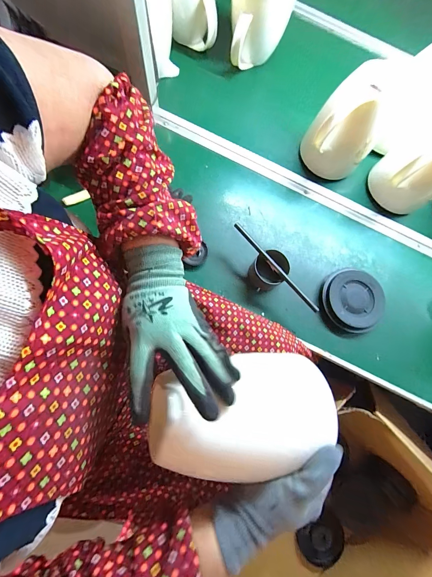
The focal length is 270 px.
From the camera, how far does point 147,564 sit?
0.25 meters

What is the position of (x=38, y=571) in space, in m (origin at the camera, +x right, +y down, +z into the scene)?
(-0.174, 0.278, 0.261)

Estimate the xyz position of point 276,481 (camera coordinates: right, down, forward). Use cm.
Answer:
(6.5, 20.6, 28.5)

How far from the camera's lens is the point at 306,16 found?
802 millimetres

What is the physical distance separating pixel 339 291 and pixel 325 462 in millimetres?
386

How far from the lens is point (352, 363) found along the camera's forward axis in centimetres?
56.3

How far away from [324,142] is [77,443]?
64.7 centimetres

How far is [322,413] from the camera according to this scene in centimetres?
30.2

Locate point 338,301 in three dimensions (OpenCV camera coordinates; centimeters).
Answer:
(26.7, 2.9, 58.1)

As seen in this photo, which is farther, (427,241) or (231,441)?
(427,241)

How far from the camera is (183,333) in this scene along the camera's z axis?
269mm

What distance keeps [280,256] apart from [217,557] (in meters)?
0.46

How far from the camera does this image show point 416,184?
0.56m

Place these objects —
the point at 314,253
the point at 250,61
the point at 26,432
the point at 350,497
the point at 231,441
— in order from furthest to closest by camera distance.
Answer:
the point at 350,497, the point at 250,61, the point at 314,253, the point at 231,441, the point at 26,432

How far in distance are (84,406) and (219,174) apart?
56.3 centimetres

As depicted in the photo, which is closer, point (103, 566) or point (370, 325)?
point (103, 566)

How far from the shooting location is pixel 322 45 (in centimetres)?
82.7

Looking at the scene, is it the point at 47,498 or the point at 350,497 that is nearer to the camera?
the point at 47,498

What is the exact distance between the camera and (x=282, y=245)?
616 mm

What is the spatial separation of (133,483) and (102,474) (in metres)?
0.05

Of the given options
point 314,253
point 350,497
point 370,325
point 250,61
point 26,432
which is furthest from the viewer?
point 350,497

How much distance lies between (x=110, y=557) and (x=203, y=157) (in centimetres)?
69.5

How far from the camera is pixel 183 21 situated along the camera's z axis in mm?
673
